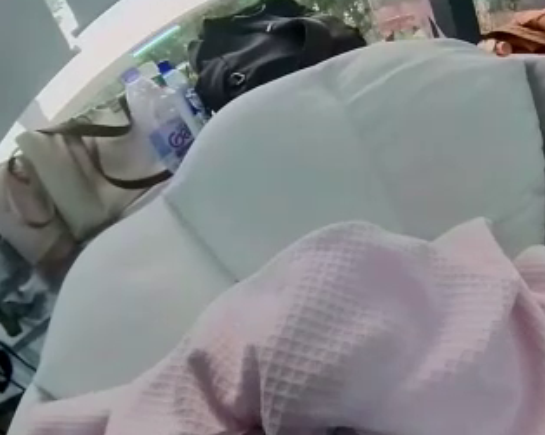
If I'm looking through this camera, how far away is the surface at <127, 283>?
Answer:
23 cm
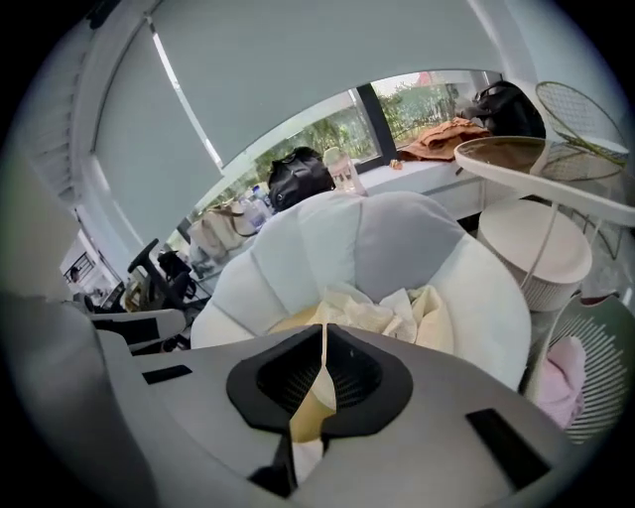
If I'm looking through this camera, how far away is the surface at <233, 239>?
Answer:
72 cm
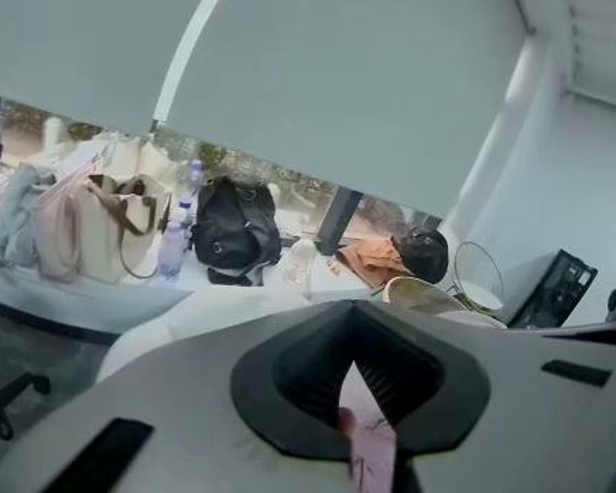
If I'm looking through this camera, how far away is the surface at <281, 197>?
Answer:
119 cm
